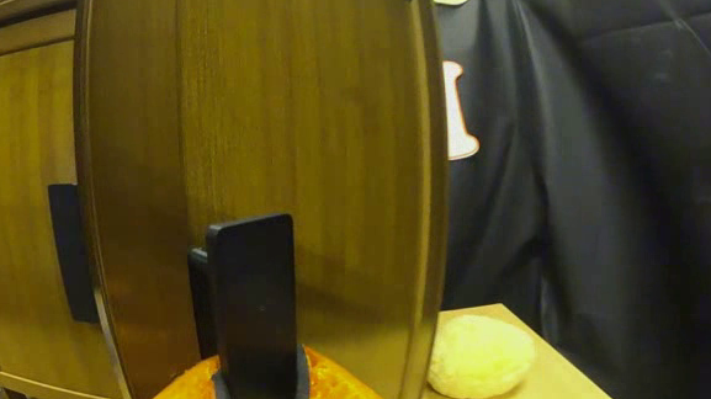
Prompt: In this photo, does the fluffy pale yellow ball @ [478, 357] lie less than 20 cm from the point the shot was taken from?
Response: No.

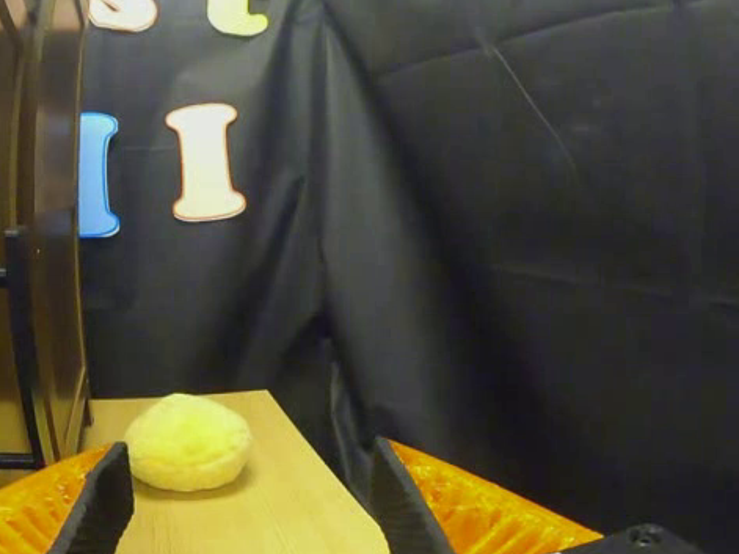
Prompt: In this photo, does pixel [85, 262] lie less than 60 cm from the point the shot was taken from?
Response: No.

